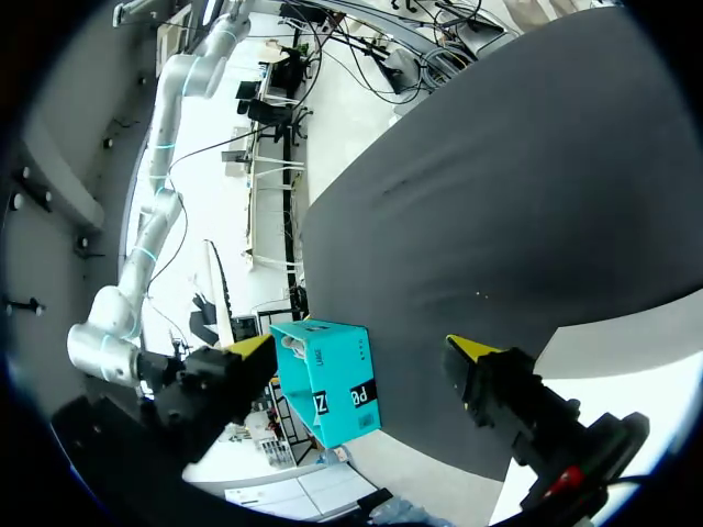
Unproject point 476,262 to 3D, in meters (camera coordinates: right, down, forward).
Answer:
(0.166, 0.007, 0.293)

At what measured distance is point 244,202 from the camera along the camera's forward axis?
3161mm

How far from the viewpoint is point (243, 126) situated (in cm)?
331.0

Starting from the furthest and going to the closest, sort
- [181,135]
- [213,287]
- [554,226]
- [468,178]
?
[181,135] → [213,287] → [468,178] → [554,226]

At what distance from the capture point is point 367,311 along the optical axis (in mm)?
525

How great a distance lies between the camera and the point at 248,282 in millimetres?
2971

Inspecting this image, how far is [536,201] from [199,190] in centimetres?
377.6

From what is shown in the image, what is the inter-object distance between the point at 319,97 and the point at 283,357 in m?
3.314

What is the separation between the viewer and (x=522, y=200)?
0.746ft

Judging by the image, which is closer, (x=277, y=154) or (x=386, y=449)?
(x=386, y=449)

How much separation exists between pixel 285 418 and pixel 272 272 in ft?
7.616

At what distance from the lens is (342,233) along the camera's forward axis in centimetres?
61.1

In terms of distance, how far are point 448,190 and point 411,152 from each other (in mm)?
117

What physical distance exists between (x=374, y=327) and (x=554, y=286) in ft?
1.261

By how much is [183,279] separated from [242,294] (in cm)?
88.5

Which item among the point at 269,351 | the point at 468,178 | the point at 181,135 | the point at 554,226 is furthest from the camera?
the point at 181,135

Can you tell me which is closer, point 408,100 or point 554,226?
point 554,226

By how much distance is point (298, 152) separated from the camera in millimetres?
3298

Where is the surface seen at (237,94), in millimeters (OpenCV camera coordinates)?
(-2232, -3062, 3103)

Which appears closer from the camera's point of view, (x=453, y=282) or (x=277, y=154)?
(x=453, y=282)

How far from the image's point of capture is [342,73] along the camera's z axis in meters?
2.141

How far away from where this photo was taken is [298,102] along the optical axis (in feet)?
10.651

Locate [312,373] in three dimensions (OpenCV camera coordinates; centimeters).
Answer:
(-9.2, 23.9, 43.0)
